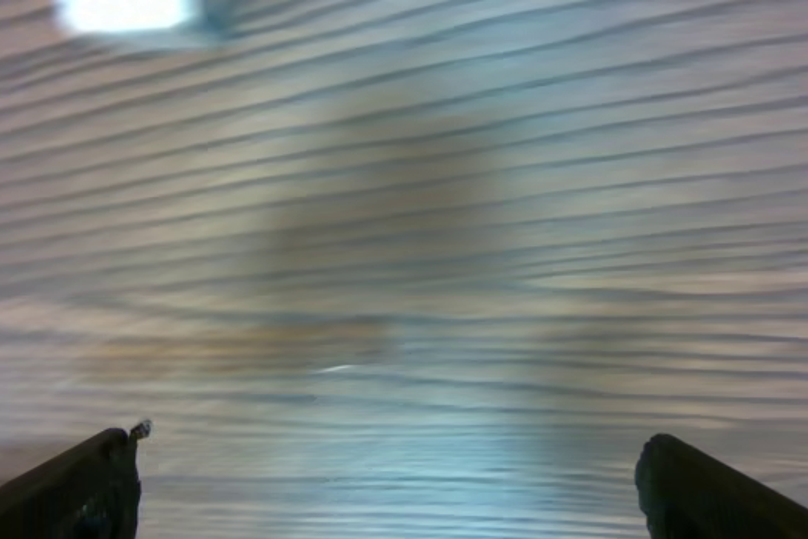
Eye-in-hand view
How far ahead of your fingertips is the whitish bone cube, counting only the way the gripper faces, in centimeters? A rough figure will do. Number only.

7

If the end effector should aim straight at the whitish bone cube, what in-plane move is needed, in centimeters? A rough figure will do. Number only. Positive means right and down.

[-7, -8]

